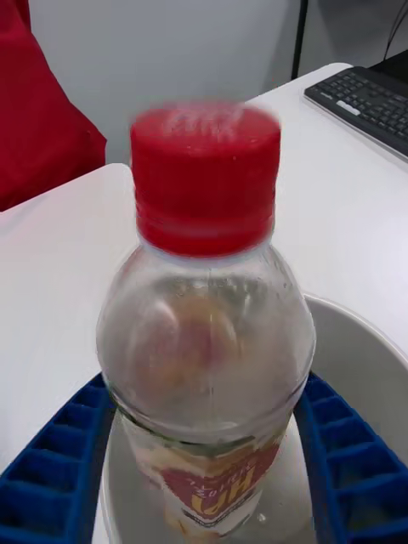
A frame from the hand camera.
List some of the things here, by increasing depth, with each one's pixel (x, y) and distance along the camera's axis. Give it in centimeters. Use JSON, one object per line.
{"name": "white bowl", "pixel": [354, 358], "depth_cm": 25.6}
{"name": "red cloth", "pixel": [46, 143], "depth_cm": 68.9}
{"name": "black keyboard", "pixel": [375, 104], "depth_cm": 70.9}

